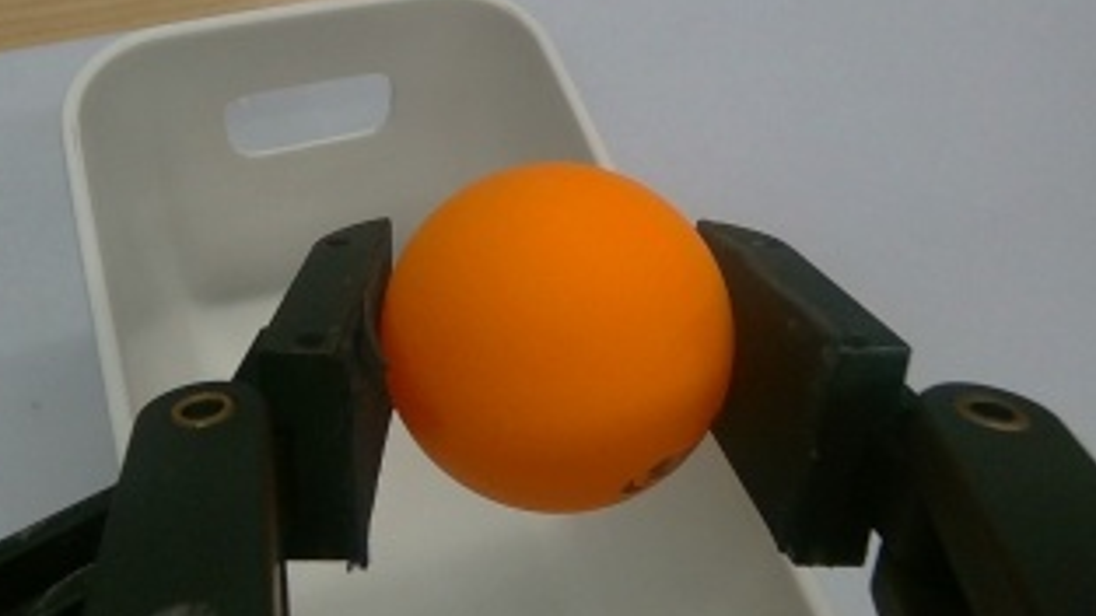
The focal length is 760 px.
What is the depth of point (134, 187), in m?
0.17
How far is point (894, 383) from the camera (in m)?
0.07
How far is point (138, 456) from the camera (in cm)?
6.6
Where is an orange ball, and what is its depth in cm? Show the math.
Location: (555, 302)
Edge pixels: (383, 337), (733, 337)
Apparent span = 733 - 383 = 350 px
Actual span ≈ 4.1 cm
Distance from the camera = focal length * actual span / apparent span = 760 * 4.1 / 350 = 8.9 cm
